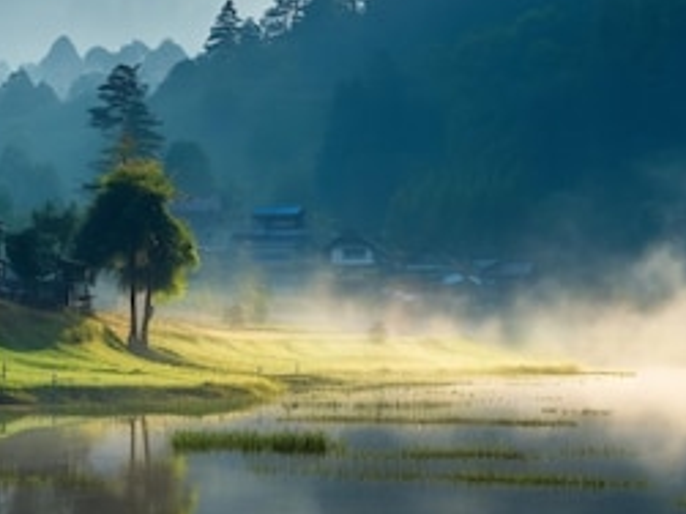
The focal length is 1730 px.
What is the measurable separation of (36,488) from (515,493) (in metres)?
15.5

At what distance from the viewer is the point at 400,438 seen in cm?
7675

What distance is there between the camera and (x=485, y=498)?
5505 cm

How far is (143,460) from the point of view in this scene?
6593 centimetres

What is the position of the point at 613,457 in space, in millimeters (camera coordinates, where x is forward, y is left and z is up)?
(69101, -10488, -7864)

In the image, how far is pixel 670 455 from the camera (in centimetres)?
7102

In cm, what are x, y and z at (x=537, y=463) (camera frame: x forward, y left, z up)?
(6609, -723, -776)

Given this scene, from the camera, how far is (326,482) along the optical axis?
5871cm

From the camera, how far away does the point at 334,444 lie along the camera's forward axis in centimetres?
7291

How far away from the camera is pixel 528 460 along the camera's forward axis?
67077mm

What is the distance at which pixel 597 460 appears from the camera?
222ft

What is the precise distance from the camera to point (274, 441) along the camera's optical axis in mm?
71570

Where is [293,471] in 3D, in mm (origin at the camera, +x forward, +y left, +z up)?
(62186, 1757, -7696)
